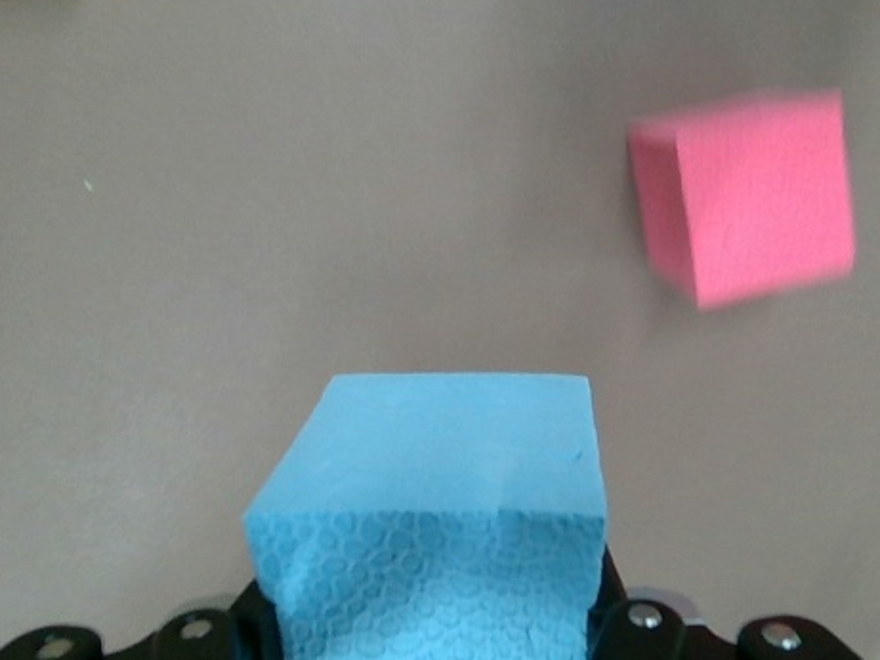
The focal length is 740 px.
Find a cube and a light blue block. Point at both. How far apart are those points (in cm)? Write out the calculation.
Cube: pixel (743, 189), depth: about 23.9 cm
Light blue block: pixel (424, 529), depth: about 11.7 cm
Difference across the image: about 11.5 cm
Depth difference = 23.9 - 11.7 = 12.2 cm
Straight-line distance = sqrt(difference across the image^2 + depth difference^2) = sqrt(11.5^2 + 12.2^2) = 16.8 cm
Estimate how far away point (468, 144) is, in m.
0.30
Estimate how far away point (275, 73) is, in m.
0.28
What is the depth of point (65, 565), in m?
0.33
